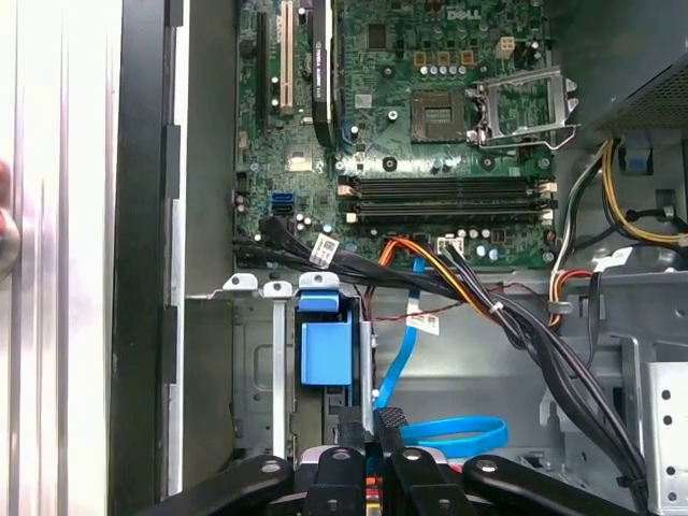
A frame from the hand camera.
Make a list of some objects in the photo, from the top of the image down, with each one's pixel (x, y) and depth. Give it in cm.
1. green motherboard: [356, 118], 33.4 cm
2. metal CPU socket bracket: [488, 133], 32.6 cm
3. yellow wire bundle: [607, 157], 30.6 cm
4. black cable bundle: [285, 248], 27.4 cm
5. perforated metal bracket: [327, 281], 18.3 cm
6. perforated metal bracket: [239, 282], 18.4 cm
7. perforated metal bracket: [278, 289], 18.4 cm
8. blue plastic drive bracket: [326, 347], 18.2 cm
9. black cable bundle: [559, 364], 22.7 cm
10. blue flat cable: [390, 381], 26.8 cm
11. perforated metal bracket: [664, 387], 17.2 cm
12. blue plastic drive bracket: [492, 431], 18.8 cm

